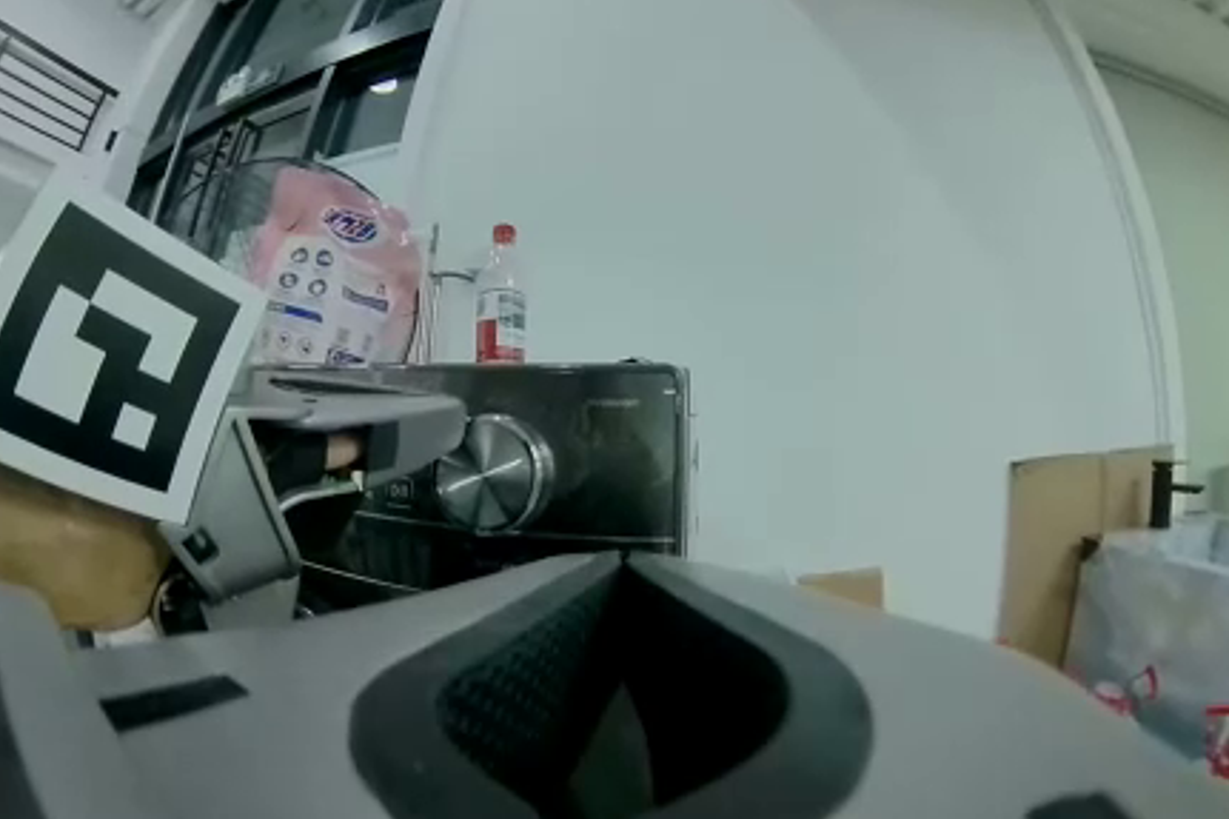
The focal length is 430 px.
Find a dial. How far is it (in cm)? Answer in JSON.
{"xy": [494, 469], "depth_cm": 21.8}
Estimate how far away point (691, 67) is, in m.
1.122
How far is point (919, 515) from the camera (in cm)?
85.9
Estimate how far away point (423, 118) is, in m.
1.256
